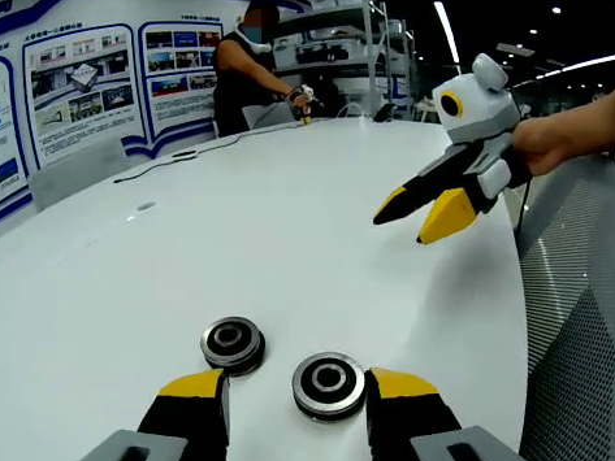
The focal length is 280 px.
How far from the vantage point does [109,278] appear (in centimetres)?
26.5

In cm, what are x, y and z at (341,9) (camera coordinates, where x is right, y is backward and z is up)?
(31.8, -180.3, 191.0)

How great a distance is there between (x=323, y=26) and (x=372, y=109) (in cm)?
112.6

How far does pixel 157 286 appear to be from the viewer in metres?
0.25

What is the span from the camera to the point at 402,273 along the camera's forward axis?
0.25 meters

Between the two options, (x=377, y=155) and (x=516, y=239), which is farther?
(x=377, y=155)

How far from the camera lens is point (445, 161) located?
0.25m

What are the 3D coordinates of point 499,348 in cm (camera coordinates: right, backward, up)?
(14.6, -15.5, -8.5)

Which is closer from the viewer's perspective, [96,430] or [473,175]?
[96,430]

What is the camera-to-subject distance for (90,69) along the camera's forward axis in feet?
4.22

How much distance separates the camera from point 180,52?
6.197ft

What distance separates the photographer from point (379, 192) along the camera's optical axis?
0.43 metres

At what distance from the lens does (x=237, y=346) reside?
0.530 feet

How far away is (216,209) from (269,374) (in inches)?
12.40

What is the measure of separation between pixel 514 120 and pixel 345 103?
2.59 metres

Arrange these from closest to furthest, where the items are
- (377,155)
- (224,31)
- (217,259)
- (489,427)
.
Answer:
(489,427) → (217,259) → (377,155) → (224,31)

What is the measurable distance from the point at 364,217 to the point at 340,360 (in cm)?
23.7

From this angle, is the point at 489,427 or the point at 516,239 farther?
the point at 516,239

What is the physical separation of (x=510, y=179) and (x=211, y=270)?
0.953 feet

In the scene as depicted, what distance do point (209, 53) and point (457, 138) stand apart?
2.72 metres

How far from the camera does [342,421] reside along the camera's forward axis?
5.09 inches

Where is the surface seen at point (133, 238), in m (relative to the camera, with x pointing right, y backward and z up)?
(-0.262, -0.357, -0.009)

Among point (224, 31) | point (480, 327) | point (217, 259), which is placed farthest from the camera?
point (224, 31)
